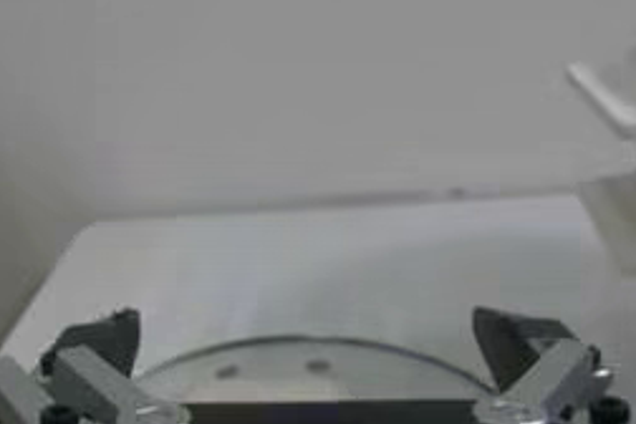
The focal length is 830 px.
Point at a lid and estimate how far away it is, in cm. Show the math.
Pixel: (266, 367)
Edges: (152, 370), (455, 367)
Size in the image = √((455 - 152)² + (370 - 367)²) = 303 px
Actual size ≈ 18.2 cm
Depth = focal length · actual size / size in the image = 830 · 18.2 / 303 = 49.9 cm
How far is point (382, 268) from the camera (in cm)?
60.3
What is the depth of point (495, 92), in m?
0.676
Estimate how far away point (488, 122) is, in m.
0.684
